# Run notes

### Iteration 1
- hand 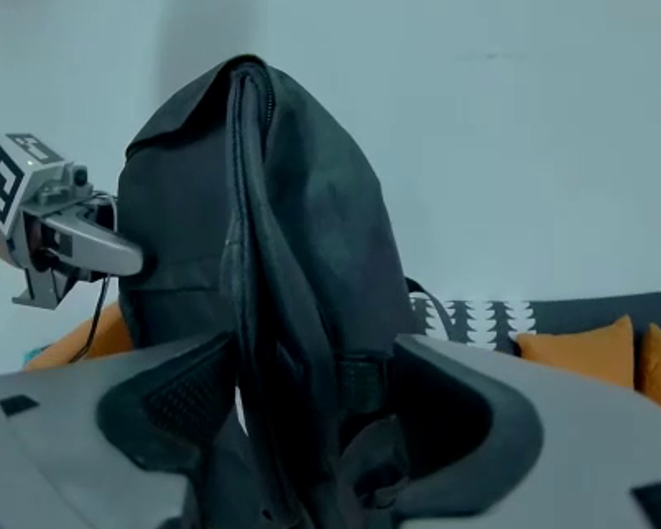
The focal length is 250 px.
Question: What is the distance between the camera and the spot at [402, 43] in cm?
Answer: Close to 24 centimeters.

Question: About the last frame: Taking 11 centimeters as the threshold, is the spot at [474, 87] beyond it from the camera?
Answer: yes

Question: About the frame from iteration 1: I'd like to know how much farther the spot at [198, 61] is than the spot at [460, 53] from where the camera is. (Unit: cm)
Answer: Just about 11 centimeters.


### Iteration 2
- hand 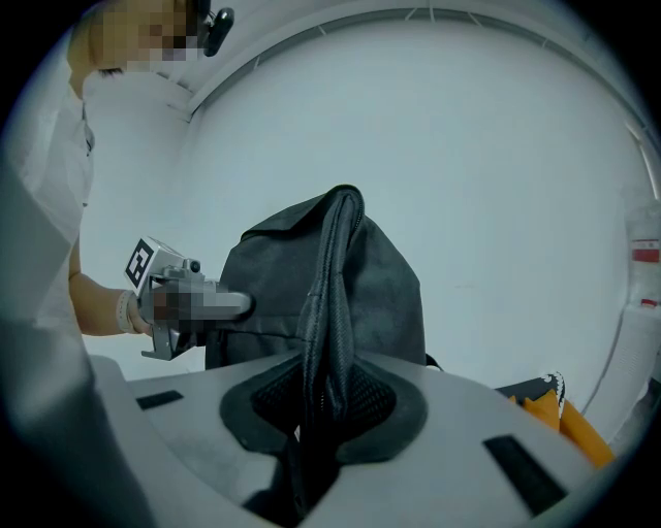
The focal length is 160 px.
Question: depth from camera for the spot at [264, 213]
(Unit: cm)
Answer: Depth: 60 centimeters.

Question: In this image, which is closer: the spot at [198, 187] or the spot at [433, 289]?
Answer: The spot at [433, 289] is in front.

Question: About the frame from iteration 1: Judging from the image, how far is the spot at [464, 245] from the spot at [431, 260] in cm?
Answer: The distance is about 6 centimeters.

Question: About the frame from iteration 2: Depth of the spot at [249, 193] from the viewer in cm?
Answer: 64 centimeters.

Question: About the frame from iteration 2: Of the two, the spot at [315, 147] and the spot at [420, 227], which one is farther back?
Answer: That's the spot at [315, 147].

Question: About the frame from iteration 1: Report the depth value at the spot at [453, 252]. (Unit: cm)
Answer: 38 centimeters.

